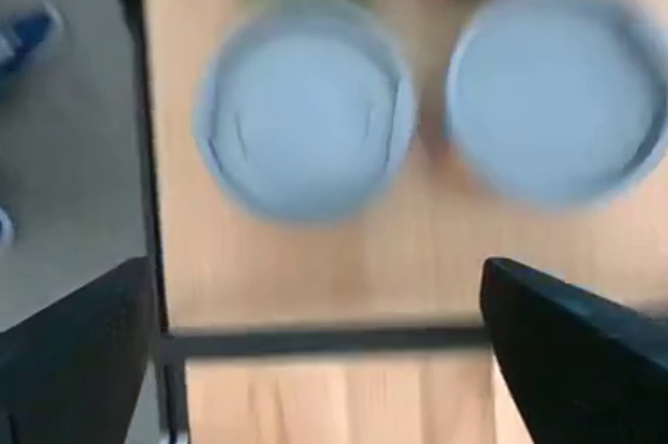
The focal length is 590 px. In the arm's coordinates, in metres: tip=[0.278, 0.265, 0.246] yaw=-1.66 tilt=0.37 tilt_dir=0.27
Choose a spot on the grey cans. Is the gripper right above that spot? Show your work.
Grey cans: pixel (304, 107)
Going straight down, the gripper lands at: (342, 221)
Gap right in the image ≈ -0.010 m
Gap up in the image ≈ 0.038 m
Image right, in the arm's axes = (cos(yaw), sin(yaw)) = (cos(-1.66), sin(-1.66)) = (-0.089, -0.996)
Image up, in the arm's axes = (-sin(yaw), cos(yaw)) = (0.996, -0.089)
Move = gap right × image right + gap up × image up = -0.010 × (-0.089, -0.996) + 0.038 × (0.996, -0.089) = (0.039, 0.007) m
Target = tip + move = (0.278, 0.265) + (0.039, 0.007) = (0.317, 0.272) m
Length of the move = √(0.039² + 0.007²) = 0.040 m
Lined up (within 0.02 m)? 0.040 ≥ 0.02, so no
